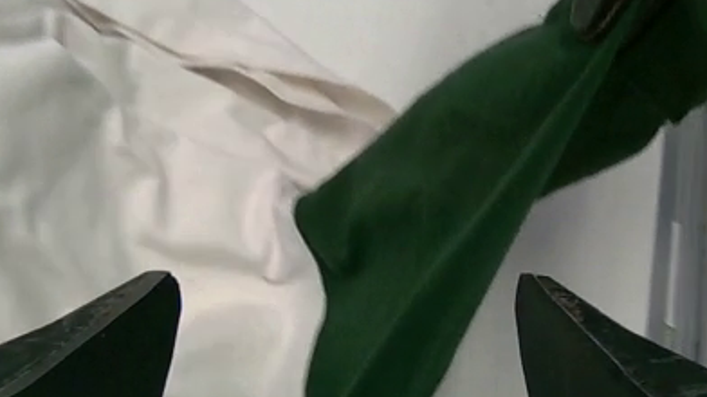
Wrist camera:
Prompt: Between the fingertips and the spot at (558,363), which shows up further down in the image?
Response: In the image, the spot at (558,363) appears further down.

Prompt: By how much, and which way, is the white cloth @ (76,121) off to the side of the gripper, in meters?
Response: Close to 0.123 meters to the left.

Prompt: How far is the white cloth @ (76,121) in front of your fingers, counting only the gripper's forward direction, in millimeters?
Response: That'd be 141 millimeters.

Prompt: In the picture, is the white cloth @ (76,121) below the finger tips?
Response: No.

